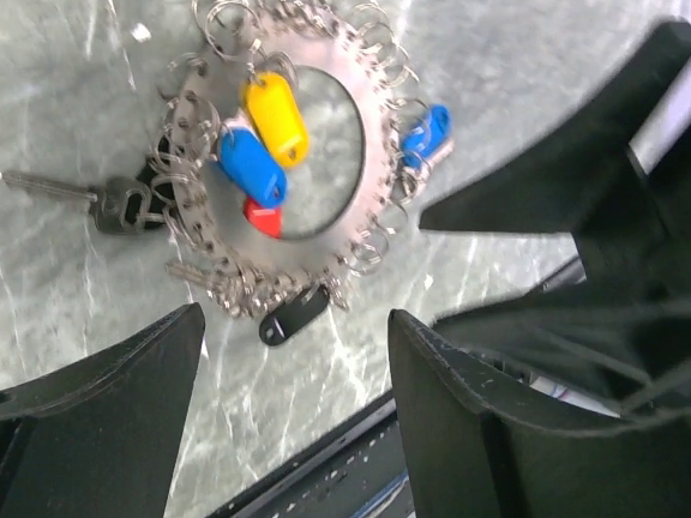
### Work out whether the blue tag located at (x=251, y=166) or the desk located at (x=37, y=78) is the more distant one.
the blue tag

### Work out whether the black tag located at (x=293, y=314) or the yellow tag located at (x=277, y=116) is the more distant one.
the black tag

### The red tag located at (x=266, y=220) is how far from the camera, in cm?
Close to 23.7 cm.

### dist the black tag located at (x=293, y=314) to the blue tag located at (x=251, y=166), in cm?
Just about 9.2 cm.

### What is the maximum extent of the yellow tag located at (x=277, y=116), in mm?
It comes to about 49 mm.

